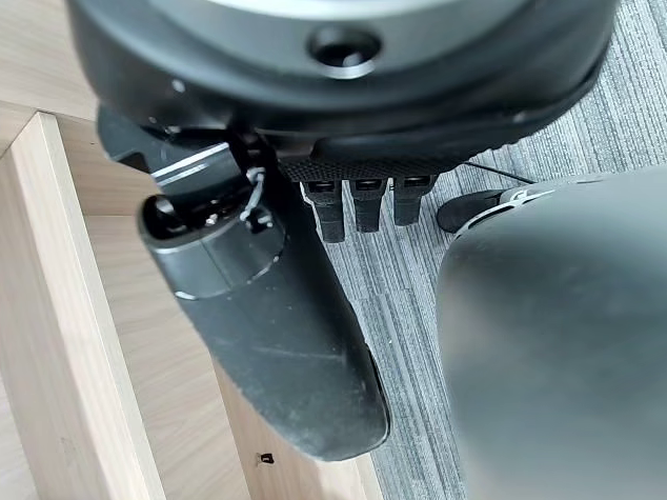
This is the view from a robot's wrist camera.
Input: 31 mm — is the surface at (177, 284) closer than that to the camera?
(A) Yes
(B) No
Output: B
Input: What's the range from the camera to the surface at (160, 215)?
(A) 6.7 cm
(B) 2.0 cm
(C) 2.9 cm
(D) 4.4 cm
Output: A
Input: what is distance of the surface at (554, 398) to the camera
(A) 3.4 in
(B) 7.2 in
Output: A
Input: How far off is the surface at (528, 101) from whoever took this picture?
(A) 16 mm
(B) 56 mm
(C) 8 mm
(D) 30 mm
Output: B
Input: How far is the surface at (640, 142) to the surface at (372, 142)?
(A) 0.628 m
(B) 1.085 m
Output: A
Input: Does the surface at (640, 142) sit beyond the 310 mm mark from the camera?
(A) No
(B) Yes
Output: B
